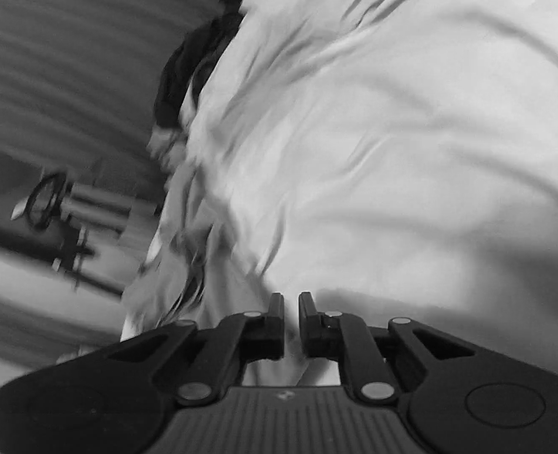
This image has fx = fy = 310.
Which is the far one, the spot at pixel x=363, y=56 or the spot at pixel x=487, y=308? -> the spot at pixel x=363, y=56
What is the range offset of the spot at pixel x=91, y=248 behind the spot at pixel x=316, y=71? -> approximately 52.1 inches
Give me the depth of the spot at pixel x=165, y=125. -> approximately 44.9 inches
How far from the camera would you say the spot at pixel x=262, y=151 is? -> approximately 12.2 inches
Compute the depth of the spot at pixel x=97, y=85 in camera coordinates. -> approximately 49.7 inches
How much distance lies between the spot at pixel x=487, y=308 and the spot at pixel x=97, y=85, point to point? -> approximately 66.8 inches
